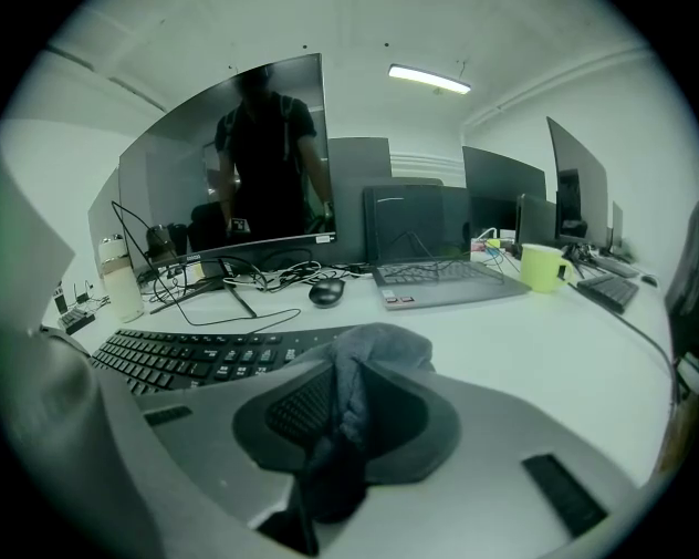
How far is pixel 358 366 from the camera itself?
10.2 cm

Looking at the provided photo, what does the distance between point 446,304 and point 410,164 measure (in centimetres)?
343.1

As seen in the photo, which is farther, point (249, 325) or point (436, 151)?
point (436, 151)

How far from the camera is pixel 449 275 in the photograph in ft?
1.139

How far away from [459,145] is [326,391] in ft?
14.250

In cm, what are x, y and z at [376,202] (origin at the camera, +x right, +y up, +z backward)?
(7.2, 20.6, -41.6)

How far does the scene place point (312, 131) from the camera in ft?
0.703

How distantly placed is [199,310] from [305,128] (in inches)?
15.82

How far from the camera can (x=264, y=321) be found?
24.1 cm

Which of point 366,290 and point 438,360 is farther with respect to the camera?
point 366,290

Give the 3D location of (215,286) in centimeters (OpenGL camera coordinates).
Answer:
(-34.9, -1.8, -36.4)

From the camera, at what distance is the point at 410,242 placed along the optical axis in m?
0.449

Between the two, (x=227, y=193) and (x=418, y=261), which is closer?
(x=227, y=193)

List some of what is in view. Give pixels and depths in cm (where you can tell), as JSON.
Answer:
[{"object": "dark grey cloth", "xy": [366, 358], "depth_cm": 10.6}, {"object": "laptop", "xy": [437, 280], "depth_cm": 32.3}, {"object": "green mug", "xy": [541, 267]}, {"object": "mouse", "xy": [325, 291], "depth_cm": 27.8}]

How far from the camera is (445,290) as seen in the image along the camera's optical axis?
0.281m

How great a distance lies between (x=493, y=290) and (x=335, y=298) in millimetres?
299

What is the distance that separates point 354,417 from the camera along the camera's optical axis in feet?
0.312

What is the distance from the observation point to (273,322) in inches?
9.36
